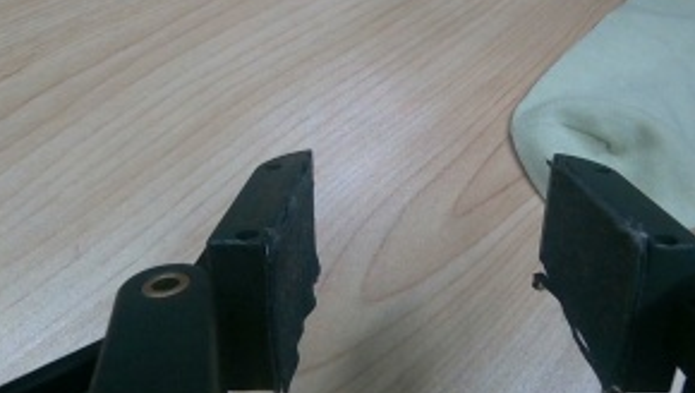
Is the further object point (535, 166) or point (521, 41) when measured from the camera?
point (521, 41)

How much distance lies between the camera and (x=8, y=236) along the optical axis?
0.142 metres

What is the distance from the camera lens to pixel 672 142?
0.169 metres

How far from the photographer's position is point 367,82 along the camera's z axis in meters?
0.185

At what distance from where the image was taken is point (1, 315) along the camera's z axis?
131 mm

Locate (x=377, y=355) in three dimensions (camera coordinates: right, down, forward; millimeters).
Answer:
(8, 40, 132)

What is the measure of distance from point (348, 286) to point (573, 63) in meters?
0.133

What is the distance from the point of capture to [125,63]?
0.590 feet

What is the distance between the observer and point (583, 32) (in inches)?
8.51

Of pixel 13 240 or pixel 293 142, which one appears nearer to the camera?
pixel 13 240

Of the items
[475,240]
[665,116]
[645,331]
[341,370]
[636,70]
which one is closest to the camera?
[645,331]

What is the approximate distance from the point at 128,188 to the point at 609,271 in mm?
128

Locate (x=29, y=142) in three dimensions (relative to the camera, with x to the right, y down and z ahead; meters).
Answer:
(-0.093, -0.016, 0.159)

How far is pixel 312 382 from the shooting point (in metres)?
0.127

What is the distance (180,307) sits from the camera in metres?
0.067

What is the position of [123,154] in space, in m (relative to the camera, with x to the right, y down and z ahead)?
(-0.066, -0.013, 0.159)

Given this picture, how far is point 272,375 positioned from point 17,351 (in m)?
0.083

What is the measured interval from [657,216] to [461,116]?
4.28 inches

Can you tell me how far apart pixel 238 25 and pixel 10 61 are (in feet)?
0.246

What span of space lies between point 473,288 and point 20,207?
0.413 feet

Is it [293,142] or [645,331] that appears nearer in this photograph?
[645,331]

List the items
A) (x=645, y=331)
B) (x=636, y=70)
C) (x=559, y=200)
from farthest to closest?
1. (x=636, y=70)
2. (x=559, y=200)
3. (x=645, y=331)

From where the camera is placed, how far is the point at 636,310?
0.072m
